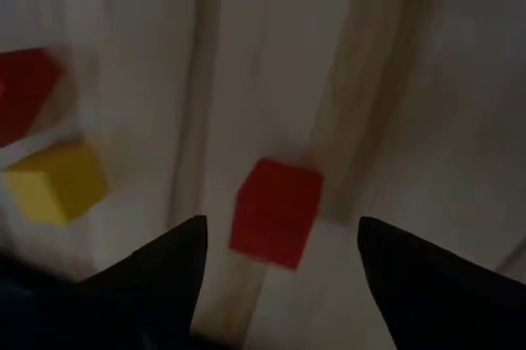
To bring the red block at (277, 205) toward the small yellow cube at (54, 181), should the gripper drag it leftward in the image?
yes
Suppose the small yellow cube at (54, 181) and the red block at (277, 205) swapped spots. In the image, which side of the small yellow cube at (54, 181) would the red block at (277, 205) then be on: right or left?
left
